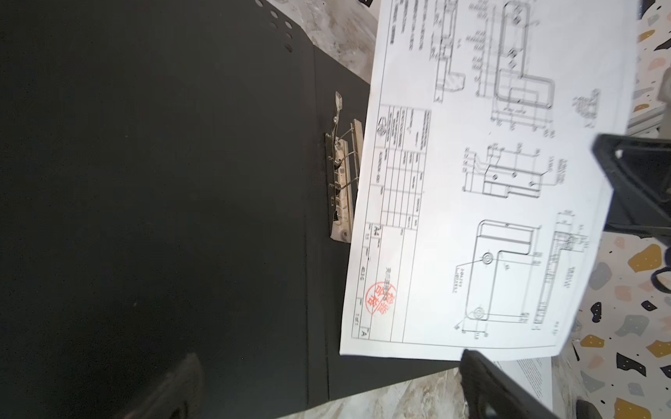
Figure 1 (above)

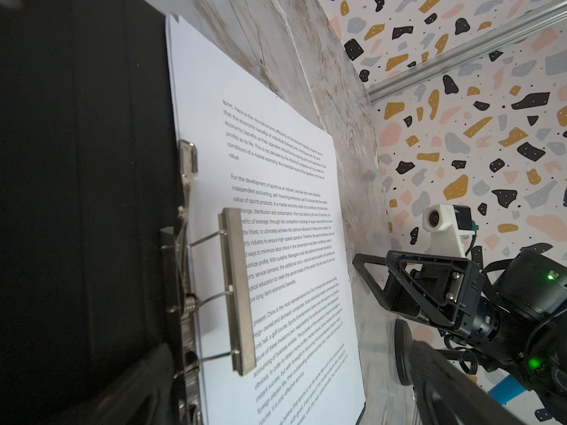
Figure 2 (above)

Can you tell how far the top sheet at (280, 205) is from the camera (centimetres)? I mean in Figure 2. I'd say 18.7 cm.
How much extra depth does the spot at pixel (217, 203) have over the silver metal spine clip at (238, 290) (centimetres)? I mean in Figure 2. Roughly 2.9 cm farther from the camera.
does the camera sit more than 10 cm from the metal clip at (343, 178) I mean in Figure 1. yes
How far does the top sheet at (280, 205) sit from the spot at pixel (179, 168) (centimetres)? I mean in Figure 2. Straight line: 8.7 cm.
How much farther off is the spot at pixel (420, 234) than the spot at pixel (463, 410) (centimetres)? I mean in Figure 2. Around 52.9 cm deeper.
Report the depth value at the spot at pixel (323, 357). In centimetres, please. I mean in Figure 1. About 16.8 cm.
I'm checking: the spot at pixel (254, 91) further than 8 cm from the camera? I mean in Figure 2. yes
